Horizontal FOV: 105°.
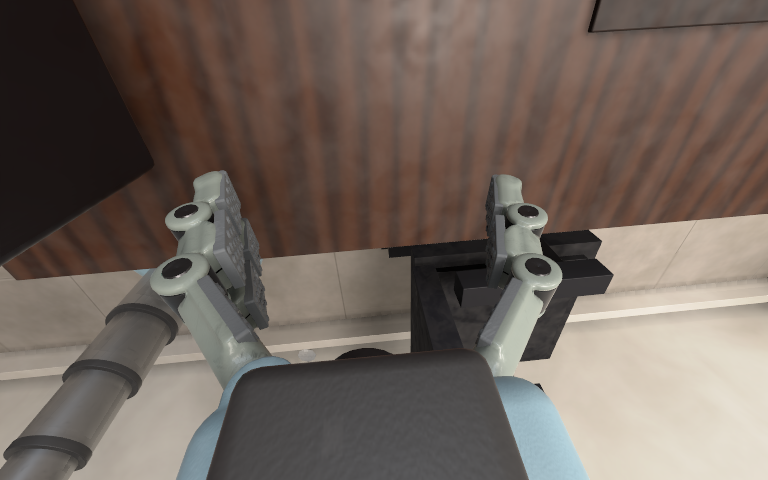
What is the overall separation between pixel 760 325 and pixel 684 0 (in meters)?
2.335

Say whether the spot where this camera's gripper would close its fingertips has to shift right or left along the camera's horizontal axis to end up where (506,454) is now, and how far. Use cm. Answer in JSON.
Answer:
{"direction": "right", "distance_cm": 2.0}

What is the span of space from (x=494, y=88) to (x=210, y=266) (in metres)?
0.342

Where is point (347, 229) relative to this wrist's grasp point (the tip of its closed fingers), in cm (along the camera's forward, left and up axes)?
(26.7, 4.3, -0.5)

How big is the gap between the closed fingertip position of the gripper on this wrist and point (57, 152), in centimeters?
19.2

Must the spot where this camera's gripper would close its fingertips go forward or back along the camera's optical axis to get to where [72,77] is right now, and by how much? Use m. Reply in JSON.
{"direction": "forward", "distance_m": 0.045}

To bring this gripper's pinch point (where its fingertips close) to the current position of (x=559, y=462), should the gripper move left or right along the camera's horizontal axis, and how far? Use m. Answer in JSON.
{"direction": "right", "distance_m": 0.035}

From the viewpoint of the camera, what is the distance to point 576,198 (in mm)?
414

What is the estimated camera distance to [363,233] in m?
0.417

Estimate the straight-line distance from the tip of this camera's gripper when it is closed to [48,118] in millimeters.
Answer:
197

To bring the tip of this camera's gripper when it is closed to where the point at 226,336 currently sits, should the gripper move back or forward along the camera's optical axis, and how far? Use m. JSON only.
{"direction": "back", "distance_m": 0.077}

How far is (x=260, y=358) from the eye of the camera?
6.2cm

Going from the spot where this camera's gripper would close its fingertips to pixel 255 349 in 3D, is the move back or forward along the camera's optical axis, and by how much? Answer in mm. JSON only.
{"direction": "back", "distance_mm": 75}

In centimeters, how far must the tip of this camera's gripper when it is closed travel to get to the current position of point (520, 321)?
8.8

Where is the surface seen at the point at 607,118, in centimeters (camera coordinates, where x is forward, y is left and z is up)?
(35.4, -26.9, 14.6)

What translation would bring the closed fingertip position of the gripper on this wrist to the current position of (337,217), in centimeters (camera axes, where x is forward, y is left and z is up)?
(25.5, 5.5, 1.1)

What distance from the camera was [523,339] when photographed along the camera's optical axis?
0.271 feet

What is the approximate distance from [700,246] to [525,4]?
2.025 m

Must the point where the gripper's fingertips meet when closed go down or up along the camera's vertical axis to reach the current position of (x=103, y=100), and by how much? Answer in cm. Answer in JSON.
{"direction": "up", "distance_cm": 8.0}

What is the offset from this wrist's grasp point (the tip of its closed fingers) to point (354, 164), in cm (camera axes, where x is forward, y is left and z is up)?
(21.6, 2.8, 7.3)
